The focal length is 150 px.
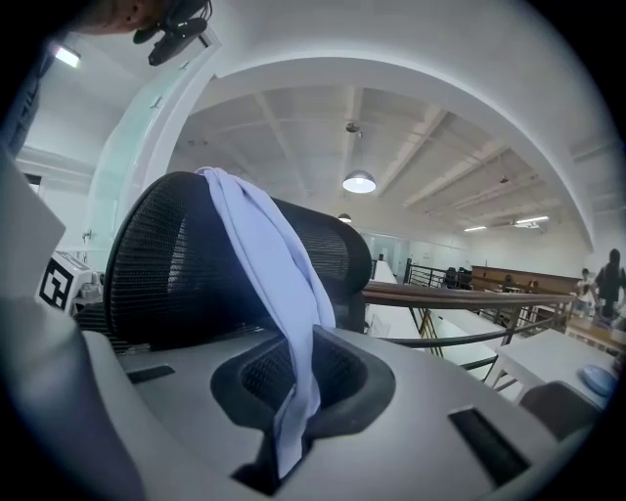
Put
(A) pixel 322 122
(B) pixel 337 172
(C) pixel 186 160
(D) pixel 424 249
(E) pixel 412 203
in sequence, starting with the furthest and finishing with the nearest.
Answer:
(D) pixel 424 249, (E) pixel 412 203, (B) pixel 337 172, (C) pixel 186 160, (A) pixel 322 122

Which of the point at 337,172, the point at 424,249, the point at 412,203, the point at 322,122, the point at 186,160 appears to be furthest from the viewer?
the point at 424,249

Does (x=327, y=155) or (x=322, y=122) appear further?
(x=327, y=155)

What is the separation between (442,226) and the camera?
545.2 centimetres

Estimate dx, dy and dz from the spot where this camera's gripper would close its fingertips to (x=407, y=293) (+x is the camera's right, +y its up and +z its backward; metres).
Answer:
(0.353, -0.087, -0.358)

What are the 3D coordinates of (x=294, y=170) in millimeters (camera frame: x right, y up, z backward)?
(-478, 2495, -4047)

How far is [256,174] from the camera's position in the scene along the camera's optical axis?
4.45 meters

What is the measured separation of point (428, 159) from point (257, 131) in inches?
163.37

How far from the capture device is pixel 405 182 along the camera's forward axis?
413.6 centimetres

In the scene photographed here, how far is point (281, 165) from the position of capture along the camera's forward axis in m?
4.05

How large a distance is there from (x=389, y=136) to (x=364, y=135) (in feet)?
1.85

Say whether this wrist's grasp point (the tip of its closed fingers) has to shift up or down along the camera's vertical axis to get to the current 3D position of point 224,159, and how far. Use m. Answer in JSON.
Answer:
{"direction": "up", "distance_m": 2.652}

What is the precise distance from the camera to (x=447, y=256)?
5.54 meters

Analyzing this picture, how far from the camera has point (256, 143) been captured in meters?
3.01

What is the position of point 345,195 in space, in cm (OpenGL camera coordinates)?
(146.7, 248.0, -586.2)

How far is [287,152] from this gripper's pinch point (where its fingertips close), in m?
3.99

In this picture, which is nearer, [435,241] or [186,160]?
[186,160]

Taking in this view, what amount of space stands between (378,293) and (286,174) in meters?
5.11

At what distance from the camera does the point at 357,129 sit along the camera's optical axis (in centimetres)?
168.6

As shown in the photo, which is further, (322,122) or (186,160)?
(186,160)

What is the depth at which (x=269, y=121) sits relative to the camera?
7.126 ft

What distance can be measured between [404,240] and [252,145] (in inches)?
269.46

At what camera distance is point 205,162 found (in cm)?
319.4

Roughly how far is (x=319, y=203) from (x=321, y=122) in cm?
379.4

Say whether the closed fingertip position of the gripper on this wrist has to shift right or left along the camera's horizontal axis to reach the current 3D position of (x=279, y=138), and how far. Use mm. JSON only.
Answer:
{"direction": "left", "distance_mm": 668}

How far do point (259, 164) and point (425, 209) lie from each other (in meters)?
6.75

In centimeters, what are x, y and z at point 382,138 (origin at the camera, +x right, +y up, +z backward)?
(161.8, 260.1, -261.4)
